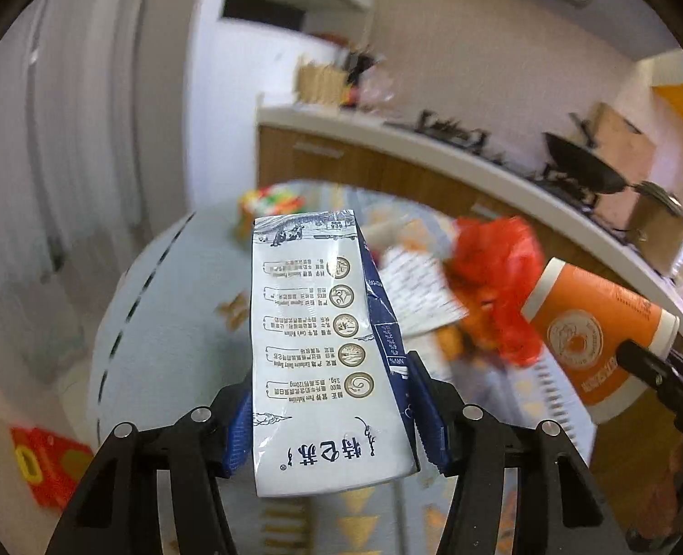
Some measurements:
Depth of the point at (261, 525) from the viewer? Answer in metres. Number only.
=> 0.110
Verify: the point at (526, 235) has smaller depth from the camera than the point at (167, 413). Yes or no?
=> No.
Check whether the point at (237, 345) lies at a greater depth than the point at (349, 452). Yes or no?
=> Yes.
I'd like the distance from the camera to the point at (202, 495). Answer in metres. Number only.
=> 0.041
